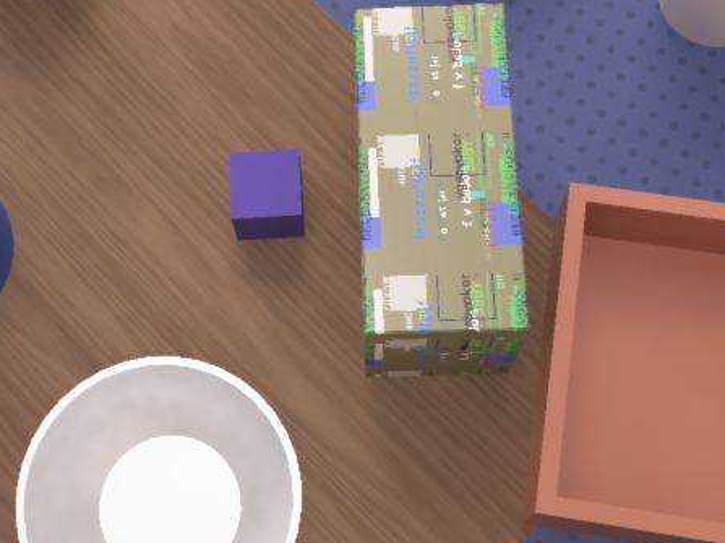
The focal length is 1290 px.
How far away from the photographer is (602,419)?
0.540 metres

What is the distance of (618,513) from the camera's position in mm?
488

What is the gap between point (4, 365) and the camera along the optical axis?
0.549m

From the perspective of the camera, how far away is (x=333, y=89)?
585 mm
